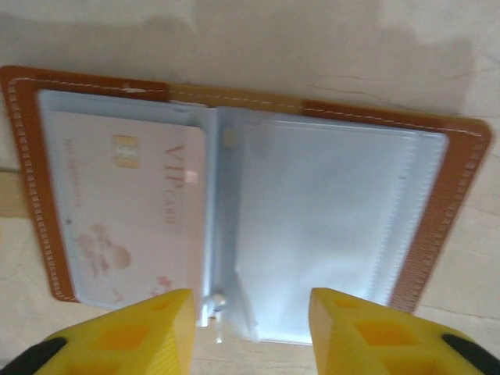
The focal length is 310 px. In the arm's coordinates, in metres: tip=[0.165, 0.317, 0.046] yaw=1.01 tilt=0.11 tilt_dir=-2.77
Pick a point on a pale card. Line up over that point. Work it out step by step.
Pale card: at (129, 215)
Spot straight below the gripper: (255, 261)
Gap right in the picture ≈ -0.046 m
Gap up in the picture ≈ 0.016 m
Picture right, in the arm's axes = (cos(yaw), sin(yaw)) = (cos(1.01), sin(1.01)) = (0.532, 0.847)
Picture up, in the arm's axes = (-sin(yaw), cos(yaw)) = (-0.847, 0.532)
Move = gap right × picture right + gap up × picture up = -0.046 × (0.532, 0.847) + 0.016 × (-0.847, 0.532) = (-0.038, -0.030) m
Goal = tip + move = (0.165, 0.317) + (-0.038, -0.030) = (0.127, 0.287) m
Length of the move = √((-0.038)² + (-0.030)²) = 0.048 m
Lined up before the move (within 0.02 m)? 0.048 ≥ 0.02, so no
